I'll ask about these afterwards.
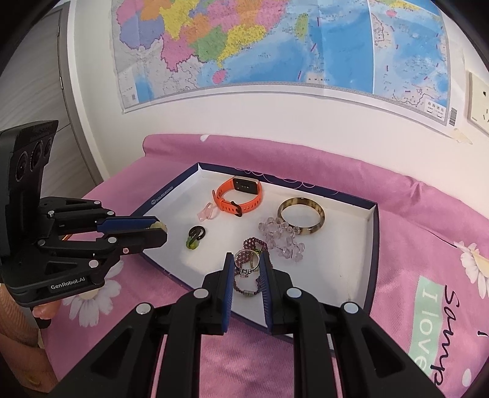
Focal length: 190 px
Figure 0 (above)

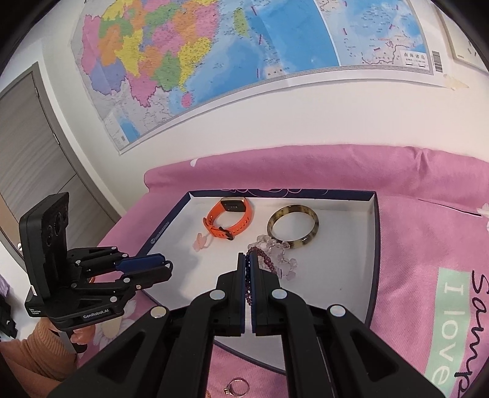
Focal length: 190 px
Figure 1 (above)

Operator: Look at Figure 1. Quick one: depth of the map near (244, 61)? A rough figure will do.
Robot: 21 centimetres
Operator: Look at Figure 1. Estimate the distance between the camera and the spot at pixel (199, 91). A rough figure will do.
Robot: 28 centimetres
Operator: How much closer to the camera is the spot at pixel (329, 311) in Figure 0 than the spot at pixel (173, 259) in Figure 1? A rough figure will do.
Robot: 19 centimetres
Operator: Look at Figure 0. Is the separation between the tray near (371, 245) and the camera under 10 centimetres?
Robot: No
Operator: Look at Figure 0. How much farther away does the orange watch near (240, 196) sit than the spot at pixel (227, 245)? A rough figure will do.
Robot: 7 centimetres
